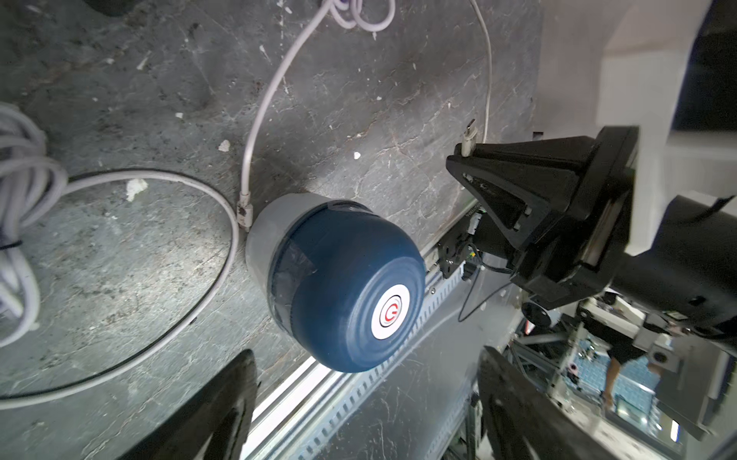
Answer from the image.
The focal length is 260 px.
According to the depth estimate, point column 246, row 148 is 169 millimeters from the camera.
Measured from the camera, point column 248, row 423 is 89 millimeters away.
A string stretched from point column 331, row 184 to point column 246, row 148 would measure 79 millimeters.
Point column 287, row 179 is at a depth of 201 millimeters.
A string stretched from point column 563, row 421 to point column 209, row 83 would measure 208 millimeters.
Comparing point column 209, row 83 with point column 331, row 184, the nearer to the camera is point column 209, row 83.
